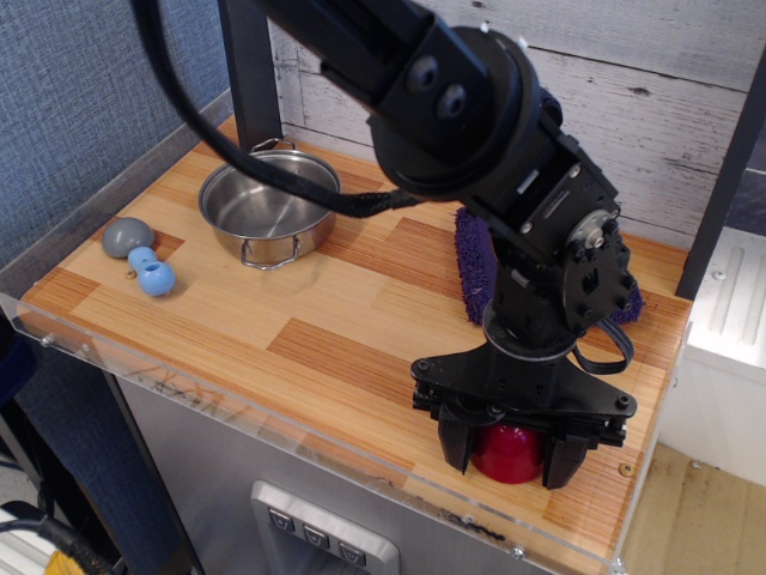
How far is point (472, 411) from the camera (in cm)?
35.2
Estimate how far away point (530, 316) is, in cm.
28.3
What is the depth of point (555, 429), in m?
0.347
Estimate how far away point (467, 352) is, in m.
0.351
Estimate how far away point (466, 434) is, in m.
0.353
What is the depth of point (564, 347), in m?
0.294
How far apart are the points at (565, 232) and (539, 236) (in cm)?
1.3
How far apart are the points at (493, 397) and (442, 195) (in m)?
0.159
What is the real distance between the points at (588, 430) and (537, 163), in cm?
16.2
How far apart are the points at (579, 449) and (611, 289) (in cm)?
9.5
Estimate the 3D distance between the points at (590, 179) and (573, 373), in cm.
13.4
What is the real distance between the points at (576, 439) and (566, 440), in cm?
0.5
